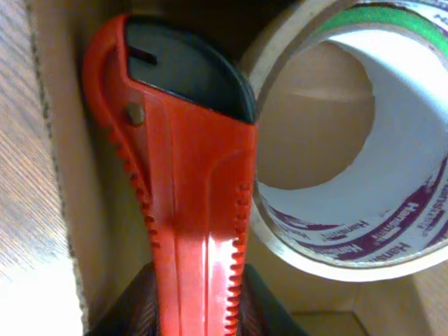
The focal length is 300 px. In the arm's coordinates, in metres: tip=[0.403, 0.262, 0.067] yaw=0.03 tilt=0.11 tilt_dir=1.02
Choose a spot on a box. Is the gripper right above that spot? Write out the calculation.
Box: pixel (440, 301)
Going straight down, the gripper lands at: (192, 185)
Offset right in the picture ≈ 0.164 m
Offset up in the picture ≈ -0.086 m
Picture right, in the arm's axes = (cos(yaw), sin(yaw)) = (cos(0.03), sin(0.03)) = (1.000, 0.030)
Picture up, in the arm's axes = (-sin(yaw), cos(yaw)) = (-0.030, 1.000)
Move = offset right * picture right + offset up * picture up = 0.164 * (1.000, 0.030) + (-0.086) * (-0.030, 1.000) = (0.167, -0.081) m
Target = tip + move = (0.403, 0.262) + (0.167, -0.081) = (0.570, 0.181) m
Length of the move = sqrt(0.167^2 + (-0.081)^2) = 0.186 m
Lined up (within 0.02 m)? 0.186 >= 0.02, so no
